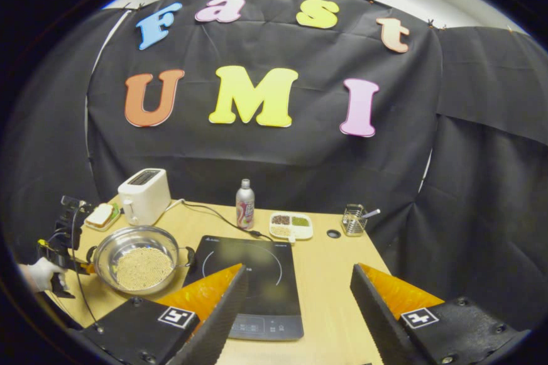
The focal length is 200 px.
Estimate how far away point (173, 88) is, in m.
0.671
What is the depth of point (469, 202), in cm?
63.2
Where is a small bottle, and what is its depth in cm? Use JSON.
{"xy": [244, 198], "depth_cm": 65.5}
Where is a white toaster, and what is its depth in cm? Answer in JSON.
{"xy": [143, 191], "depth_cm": 54.2}
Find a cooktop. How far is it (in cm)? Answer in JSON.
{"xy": [269, 317], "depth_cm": 33.6}
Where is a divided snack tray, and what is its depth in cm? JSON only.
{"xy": [288, 225], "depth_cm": 75.2}
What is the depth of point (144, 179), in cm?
60.9
